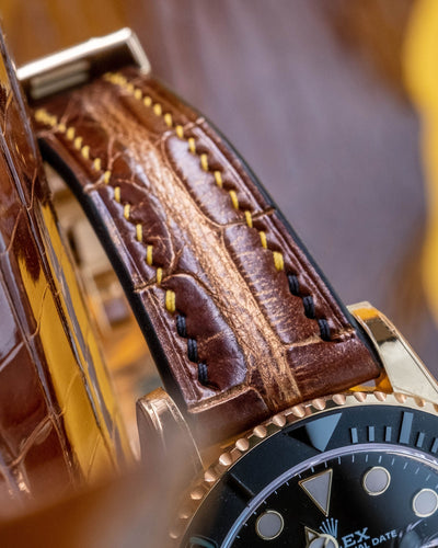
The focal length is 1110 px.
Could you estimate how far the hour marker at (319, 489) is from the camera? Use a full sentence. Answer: In camera coordinates, the hour marker at (319, 489) has a depth of 118 millimeters.
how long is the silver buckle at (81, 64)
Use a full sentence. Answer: At its longest, the silver buckle at (81, 64) measures roughly 18 millimeters.
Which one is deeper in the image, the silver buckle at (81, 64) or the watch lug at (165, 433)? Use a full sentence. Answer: Of the watch lug at (165, 433) and the silver buckle at (81, 64), the one farther from the camera is the silver buckle.
